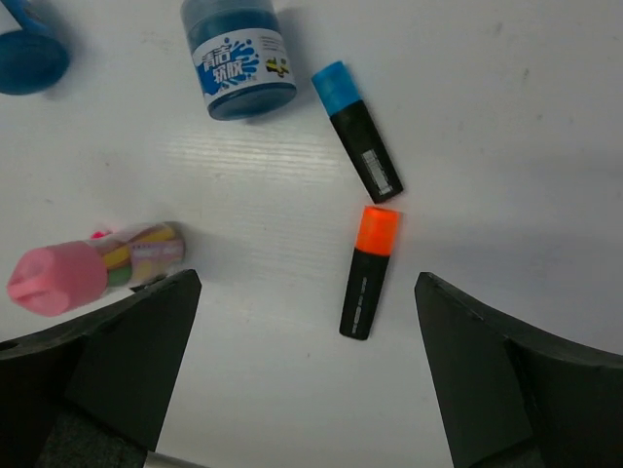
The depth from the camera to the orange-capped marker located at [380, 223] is 28 centimetres.
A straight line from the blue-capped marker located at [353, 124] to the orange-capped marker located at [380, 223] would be 7 centimetres long.
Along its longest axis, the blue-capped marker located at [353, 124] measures 10 centimetres.
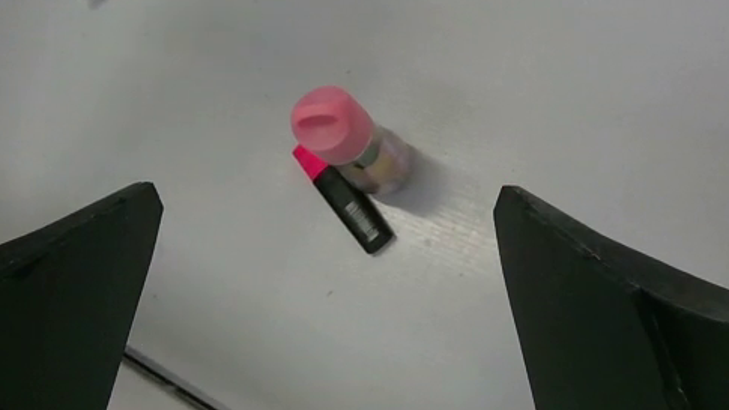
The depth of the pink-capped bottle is 34 centimetres.
